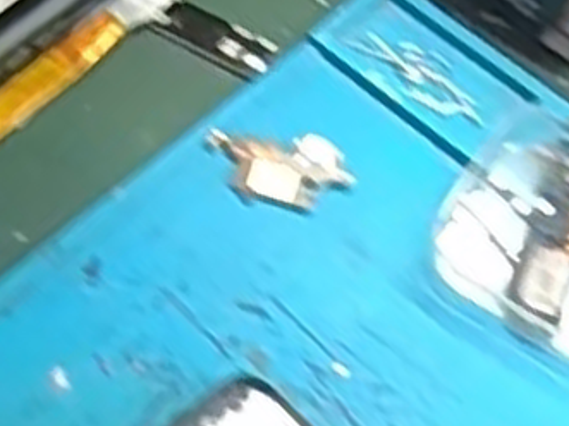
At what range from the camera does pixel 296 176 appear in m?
0.359

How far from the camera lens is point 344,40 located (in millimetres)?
390

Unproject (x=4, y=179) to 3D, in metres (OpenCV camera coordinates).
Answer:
(-0.081, -0.010, 0.345)

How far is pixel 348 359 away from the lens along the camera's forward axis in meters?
0.334

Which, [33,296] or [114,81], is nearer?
[33,296]

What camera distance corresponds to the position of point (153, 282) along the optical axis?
335mm

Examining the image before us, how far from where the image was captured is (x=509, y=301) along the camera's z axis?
13.69 inches

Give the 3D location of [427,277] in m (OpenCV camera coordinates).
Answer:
(0.040, 0.018, 0.350)

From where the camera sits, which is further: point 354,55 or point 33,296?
point 354,55

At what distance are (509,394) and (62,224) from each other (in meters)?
0.130

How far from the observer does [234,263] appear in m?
0.341

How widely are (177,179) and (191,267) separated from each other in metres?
0.029

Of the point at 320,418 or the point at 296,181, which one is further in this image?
the point at 296,181

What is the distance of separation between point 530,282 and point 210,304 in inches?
3.49

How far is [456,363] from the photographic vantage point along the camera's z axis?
0.339m

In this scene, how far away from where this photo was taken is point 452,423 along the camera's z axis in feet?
1.081

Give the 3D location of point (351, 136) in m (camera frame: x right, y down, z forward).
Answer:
(0.020, -0.023, 0.370)

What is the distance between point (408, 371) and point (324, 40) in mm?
113

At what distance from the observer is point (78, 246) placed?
336mm

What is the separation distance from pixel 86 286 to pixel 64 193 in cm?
3.0

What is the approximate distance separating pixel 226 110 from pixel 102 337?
84mm
